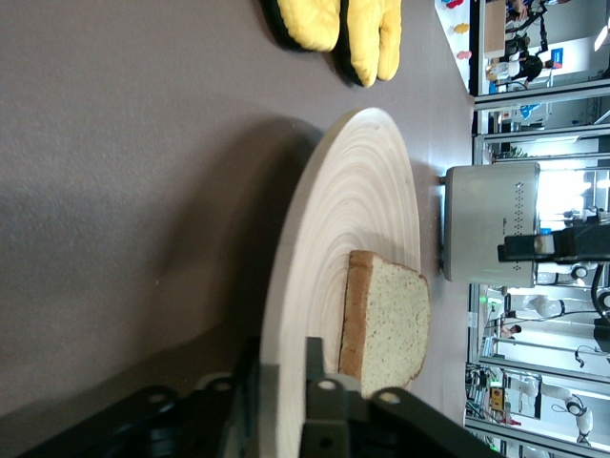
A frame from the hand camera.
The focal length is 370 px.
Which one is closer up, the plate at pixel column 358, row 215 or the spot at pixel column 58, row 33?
spot at pixel column 58, row 33
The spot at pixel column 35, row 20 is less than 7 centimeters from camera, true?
no
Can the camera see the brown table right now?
yes
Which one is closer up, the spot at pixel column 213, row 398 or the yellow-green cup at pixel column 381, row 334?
not in the image
